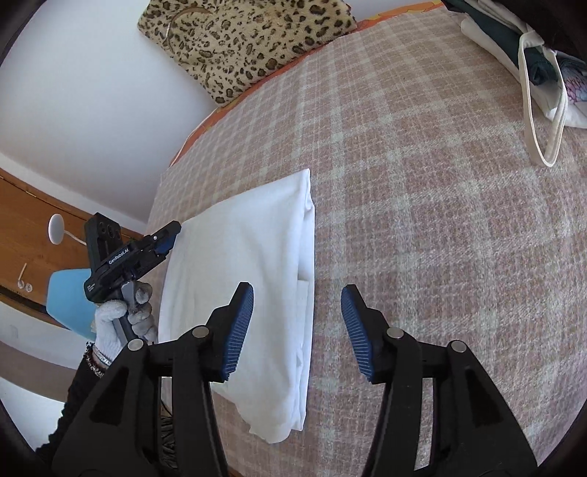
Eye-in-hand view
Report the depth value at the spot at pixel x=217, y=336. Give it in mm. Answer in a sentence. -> The camera depth at the spot at pixel x=217, y=336 is 77 millimetres.
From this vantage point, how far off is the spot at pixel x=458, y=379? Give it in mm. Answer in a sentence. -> Relative to the camera, the spot at pixel x=458, y=379 sits at a depth of 47 millimetres.
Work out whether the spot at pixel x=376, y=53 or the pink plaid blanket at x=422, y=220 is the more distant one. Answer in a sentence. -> Out of the spot at pixel x=376, y=53 and the pink plaid blanket at x=422, y=220, the one further from the camera is the spot at pixel x=376, y=53.
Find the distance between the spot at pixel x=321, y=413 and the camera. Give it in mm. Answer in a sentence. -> The range from the camera to the spot at pixel x=321, y=413 is 132 millimetres.
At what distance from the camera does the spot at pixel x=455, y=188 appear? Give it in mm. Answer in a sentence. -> The camera is separated from the spot at pixel x=455, y=188 by 122 millimetres.
